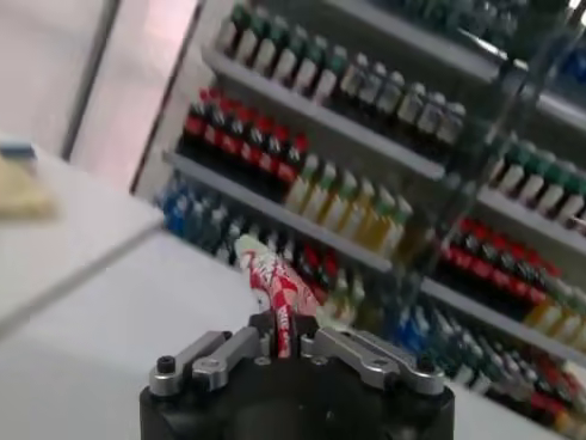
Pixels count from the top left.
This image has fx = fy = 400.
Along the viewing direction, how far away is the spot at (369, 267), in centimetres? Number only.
156.5
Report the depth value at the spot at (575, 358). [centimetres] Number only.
145.8
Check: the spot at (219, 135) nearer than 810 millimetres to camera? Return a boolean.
false
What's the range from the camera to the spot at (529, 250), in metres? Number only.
1.535
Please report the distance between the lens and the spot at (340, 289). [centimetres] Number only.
145.5
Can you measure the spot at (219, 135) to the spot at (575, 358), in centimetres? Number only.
147.8
